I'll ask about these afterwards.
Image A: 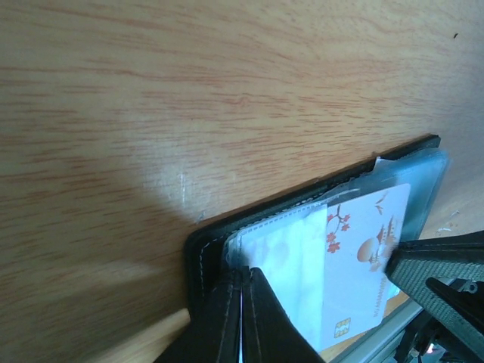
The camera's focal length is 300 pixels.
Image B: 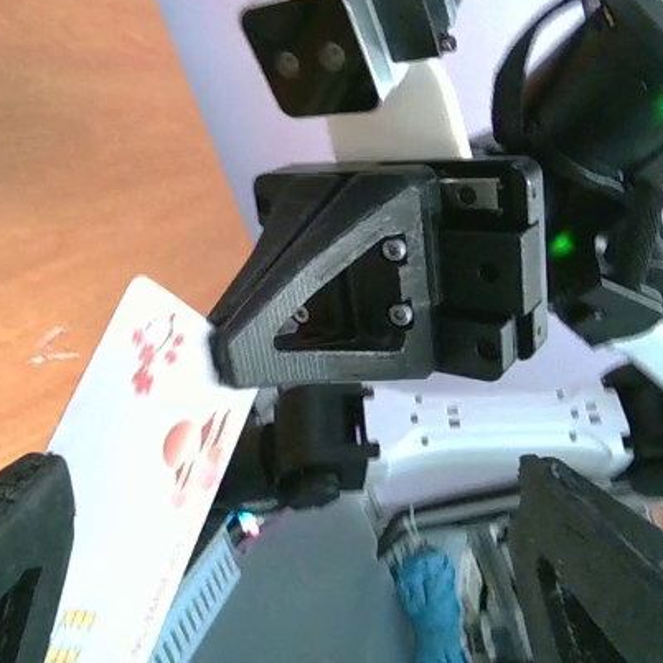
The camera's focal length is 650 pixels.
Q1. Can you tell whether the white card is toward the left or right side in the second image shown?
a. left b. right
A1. a

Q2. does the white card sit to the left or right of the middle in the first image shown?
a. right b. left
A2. a

